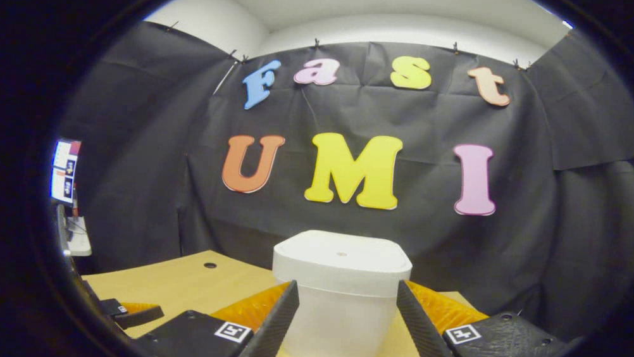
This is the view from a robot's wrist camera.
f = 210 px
Estimate the real-world distance between the bin @ column 340, row 318 and the spot at pixel column 254, row 323. [cm] Format: JSON

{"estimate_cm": 20.7}

From where this photo was taken, how far away is the bin @ column 340, row 318? [cm] Format: JSON

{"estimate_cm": 21.9}

Please report the distance between the lens and the spot at pixel column 498, row 223. [cm] Format: JSON

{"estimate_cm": 49.8}

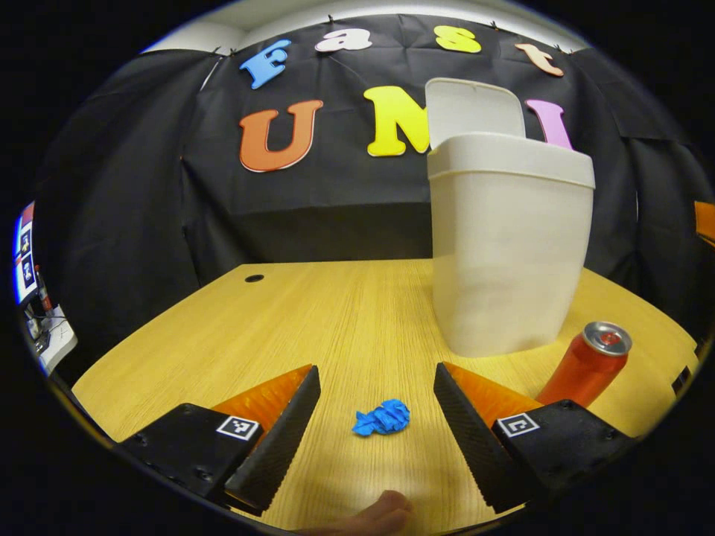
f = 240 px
Estimate the real-world distance between the spot at pixel column 382, row 205 and the small blue crumpled paper ball @ column 382, row 416. [cm] Format: JSON

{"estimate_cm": 57.3}

From where this photo was taken, how far away is the spot at pixel column 445, row 443? [cm] Format: JSON

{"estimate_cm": 13.8}

Please report the distance between the lens and the tall white plastic bin @ column 509, row 241. [cm] Format: JSON

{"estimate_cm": 19.3}

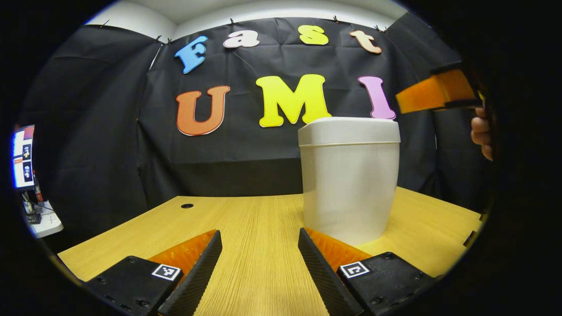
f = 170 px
Estimate the real-world distance between the spot at pixel column 182, row 236 and the wooden desk @ column 253, row 222. [cm] Format: JSON

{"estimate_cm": 21.1}

From where this photo was taken, how far away is the wooden desk @ column 253, row 222? [cm] Format: JSON

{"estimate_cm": 43.8}

Please report the distance between the lens and the garbage bin @ column 349, row 181. [cm] Format: JSON

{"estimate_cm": 25.0}

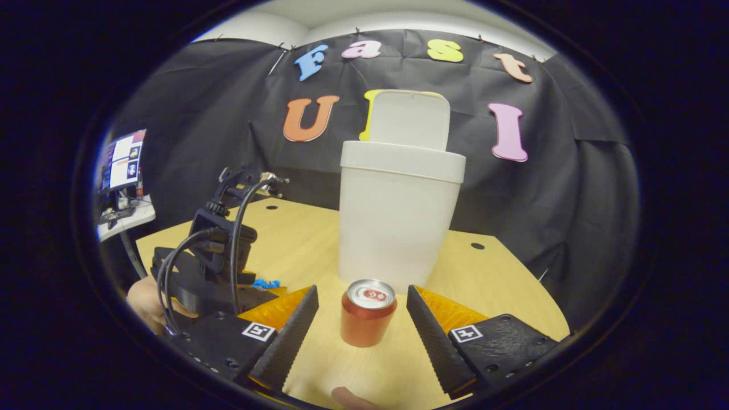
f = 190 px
Estimate the real-world distance between the pop can @ column 368, row 312 and the spot at pixel column 384, row 81. [cm] Format: JSON

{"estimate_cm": 95.4}

From where this photo was taken, how far away is the spot at pixel column 339, row 292? [cm] Format: JSON

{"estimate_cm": 31.3}

Please report the distance between the lens and the pop can @ column 368, row 312. [cm] Format: JSON

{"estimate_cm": 16.0}

